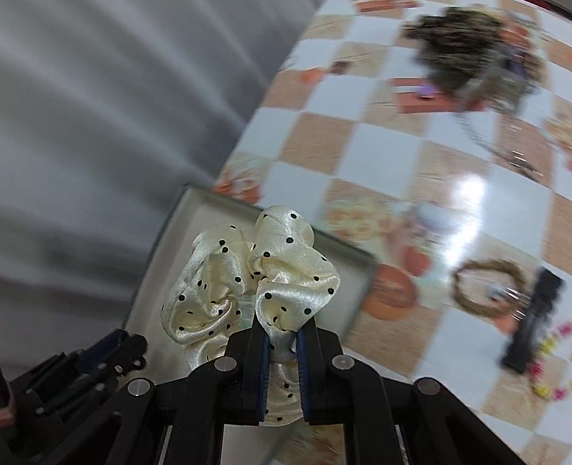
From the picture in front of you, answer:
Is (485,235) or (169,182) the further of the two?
(169,182)

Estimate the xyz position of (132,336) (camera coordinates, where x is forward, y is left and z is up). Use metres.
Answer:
(0.197, 0.127, -0.086)

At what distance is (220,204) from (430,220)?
0.661 feet

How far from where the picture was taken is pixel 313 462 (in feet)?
0.593

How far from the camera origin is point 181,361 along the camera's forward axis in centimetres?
26.0

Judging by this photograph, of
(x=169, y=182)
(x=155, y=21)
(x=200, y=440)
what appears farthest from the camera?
(x=169, y=182)

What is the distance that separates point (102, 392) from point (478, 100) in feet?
1.281

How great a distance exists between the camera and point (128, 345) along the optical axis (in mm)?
188

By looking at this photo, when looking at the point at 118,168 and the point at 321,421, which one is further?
the point at 118,168

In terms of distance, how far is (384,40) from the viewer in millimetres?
272

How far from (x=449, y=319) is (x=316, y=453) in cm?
15.5

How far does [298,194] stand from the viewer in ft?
0.866

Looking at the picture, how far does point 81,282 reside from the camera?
44.8 cm

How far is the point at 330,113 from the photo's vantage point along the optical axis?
0.274 metres

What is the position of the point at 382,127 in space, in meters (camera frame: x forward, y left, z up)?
(0.245, -0.092, 0.100)

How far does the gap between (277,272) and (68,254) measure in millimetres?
489

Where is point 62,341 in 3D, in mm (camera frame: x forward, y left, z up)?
(443, 497, -240)

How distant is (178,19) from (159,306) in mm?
467

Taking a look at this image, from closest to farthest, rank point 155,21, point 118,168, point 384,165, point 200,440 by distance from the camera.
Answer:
point 200,440
point 384,165
point 155,21
point 118,168

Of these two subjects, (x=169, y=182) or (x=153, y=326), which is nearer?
(x=153, y=326)

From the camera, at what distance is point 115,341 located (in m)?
0.199

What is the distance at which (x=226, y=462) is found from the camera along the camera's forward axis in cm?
20.4

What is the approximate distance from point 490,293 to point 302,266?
166mm
